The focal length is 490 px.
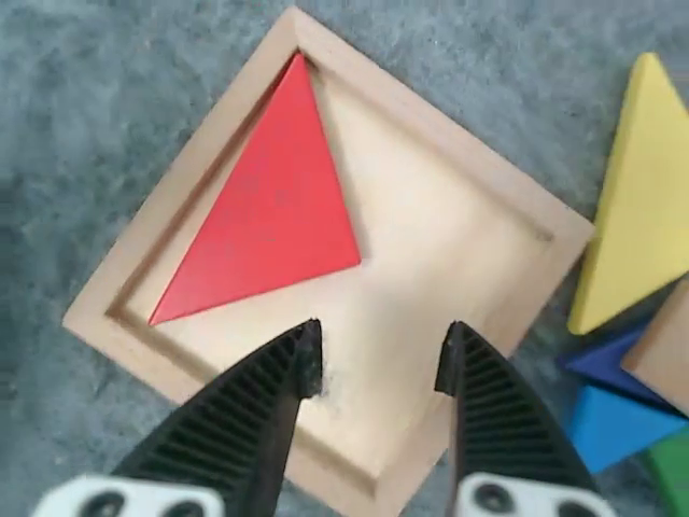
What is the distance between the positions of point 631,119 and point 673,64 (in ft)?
0.104

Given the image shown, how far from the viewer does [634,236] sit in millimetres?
164

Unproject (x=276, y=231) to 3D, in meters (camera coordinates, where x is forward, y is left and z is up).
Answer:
(0.157, 0.020, 0.007)

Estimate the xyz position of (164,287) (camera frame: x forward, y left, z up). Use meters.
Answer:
(0.163, 0.058, -0.011)

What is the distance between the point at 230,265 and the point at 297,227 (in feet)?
0.081

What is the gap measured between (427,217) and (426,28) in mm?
65

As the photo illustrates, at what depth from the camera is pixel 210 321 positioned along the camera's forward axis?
0.535ft

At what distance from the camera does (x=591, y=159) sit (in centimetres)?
17.1

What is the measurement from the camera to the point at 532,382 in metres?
0.170

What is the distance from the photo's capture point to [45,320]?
6.38 inches

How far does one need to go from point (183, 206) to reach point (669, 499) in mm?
191

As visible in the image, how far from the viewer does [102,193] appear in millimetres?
164

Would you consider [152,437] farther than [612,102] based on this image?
No

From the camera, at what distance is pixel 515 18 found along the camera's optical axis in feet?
0.560

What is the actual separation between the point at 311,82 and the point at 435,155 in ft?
0.158

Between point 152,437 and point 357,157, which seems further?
point 357,157

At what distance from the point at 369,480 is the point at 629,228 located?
0.121 metres

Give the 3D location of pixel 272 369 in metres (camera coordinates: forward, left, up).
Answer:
(0.106, 0.015, -0.025)

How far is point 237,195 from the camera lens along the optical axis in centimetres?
15.7

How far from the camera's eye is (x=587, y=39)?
17.2cm
